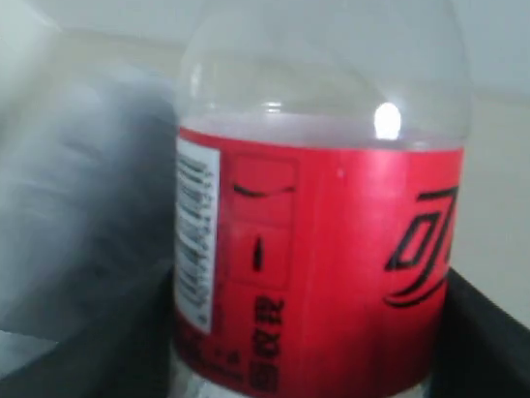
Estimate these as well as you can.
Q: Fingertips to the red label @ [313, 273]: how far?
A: Around 1.6 inches
